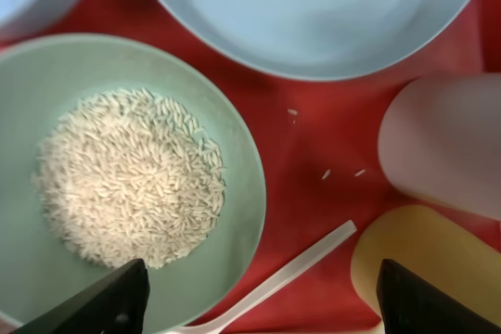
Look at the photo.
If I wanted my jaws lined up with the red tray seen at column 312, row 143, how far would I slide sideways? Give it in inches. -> right: 1.1 in
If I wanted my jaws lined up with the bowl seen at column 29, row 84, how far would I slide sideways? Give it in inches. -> left: 3.5 in
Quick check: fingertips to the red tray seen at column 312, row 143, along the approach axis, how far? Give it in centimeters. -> ~8.8 cm
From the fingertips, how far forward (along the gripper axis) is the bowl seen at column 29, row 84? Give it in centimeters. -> ~4.4 cm
